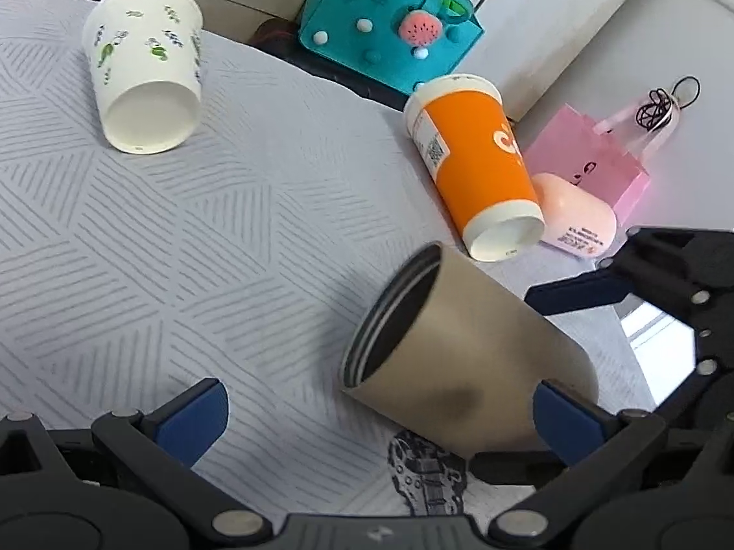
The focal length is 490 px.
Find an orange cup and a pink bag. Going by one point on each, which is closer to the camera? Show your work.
Orange cup: at (459, 129), depth ≈ 34.3 cm
Pink bag: at (581, 149), depth ≈ 99.7 cm
Compare the depths: 34.3 < 99.7
Closer to the camera: orange cup
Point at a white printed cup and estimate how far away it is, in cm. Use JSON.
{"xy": [142, 35], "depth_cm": 19.8}
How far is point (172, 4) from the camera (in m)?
0.216
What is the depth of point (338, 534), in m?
0.055
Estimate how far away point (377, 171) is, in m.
0.343
